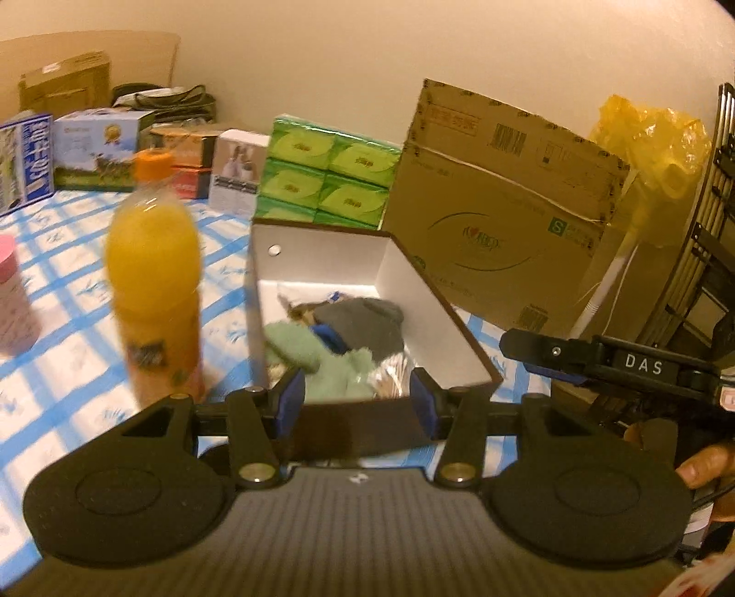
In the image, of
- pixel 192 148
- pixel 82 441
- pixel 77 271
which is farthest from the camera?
pixel 192 148

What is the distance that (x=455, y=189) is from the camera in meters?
0.579

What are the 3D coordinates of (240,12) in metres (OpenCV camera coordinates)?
(-0.546, -1.282, 1.116)

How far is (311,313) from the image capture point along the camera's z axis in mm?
499

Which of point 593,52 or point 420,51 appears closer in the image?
point 593,52

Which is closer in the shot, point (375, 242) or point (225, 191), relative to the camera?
point (375, 242)

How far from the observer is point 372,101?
111.8 centimetres

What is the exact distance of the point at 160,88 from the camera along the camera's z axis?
1.272 m

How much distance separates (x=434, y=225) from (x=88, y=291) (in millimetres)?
614

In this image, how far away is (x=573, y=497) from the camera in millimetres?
44

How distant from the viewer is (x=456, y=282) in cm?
65.1

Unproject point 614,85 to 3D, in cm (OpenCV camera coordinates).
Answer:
(82.3, -66.2, 71.8)

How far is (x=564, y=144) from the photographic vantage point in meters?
0.455

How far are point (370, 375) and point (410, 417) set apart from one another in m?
0.106

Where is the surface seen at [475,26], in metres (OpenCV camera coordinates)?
(0.390, -0.883, 0.843)

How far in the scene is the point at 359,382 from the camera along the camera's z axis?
40.1 cm

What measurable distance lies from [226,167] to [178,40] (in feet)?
4.613

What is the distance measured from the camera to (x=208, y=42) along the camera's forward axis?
4.061ft

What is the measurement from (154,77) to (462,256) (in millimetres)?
1781

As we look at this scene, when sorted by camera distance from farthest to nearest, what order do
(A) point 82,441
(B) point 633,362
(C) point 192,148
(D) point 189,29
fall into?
(D) point 189,29 → (C) point 192,148 → (A) point 82,441 → (B) point 633,362

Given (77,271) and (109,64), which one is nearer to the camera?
(77,271)

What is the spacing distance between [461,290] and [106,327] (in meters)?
0.616

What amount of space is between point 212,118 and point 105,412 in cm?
146.8
